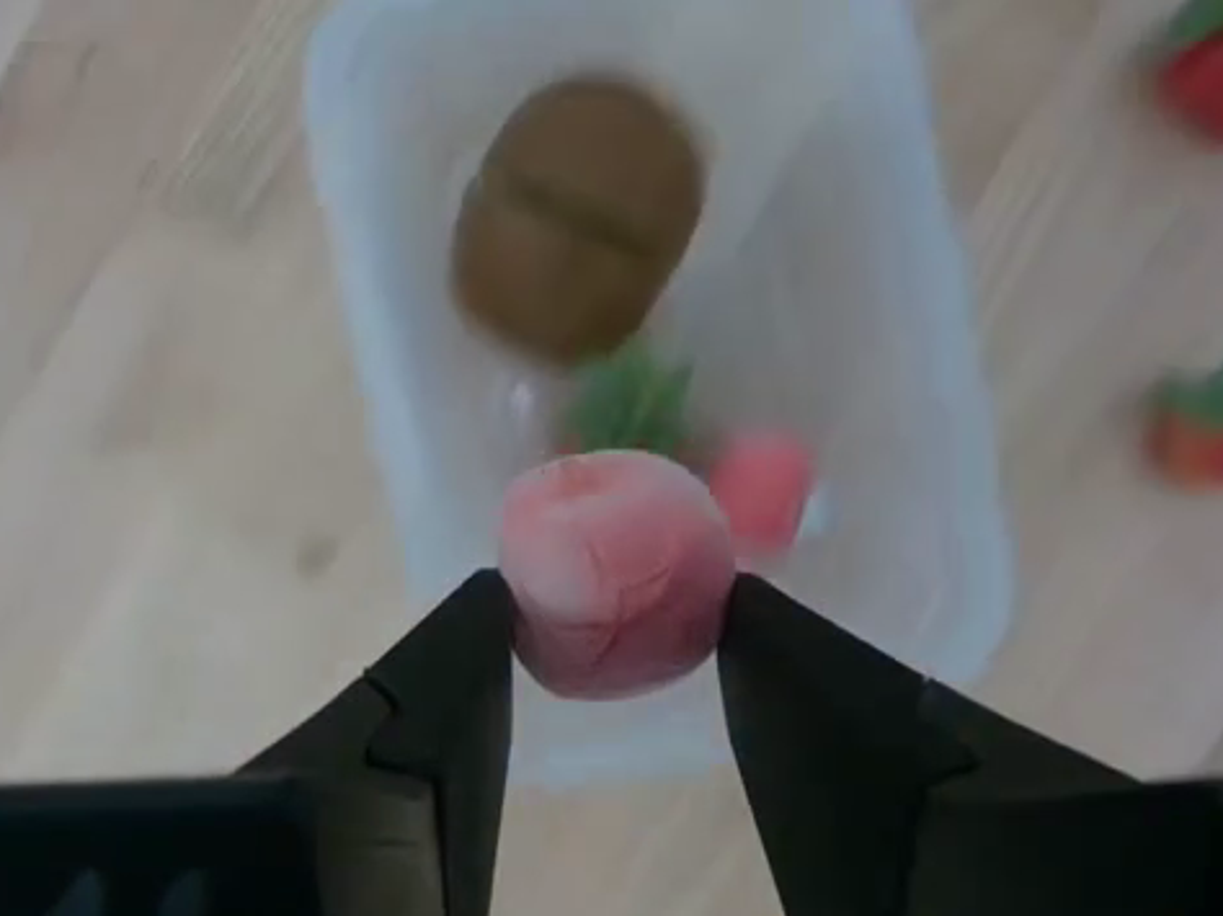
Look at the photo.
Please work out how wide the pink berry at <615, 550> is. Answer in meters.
Something like 0.027 meters.
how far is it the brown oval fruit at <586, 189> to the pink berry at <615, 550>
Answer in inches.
Around 4.0 inches.
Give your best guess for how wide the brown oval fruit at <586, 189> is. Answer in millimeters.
Close to 46 millimeters.
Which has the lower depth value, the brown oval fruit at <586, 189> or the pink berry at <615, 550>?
The pink berry is the nearer one.
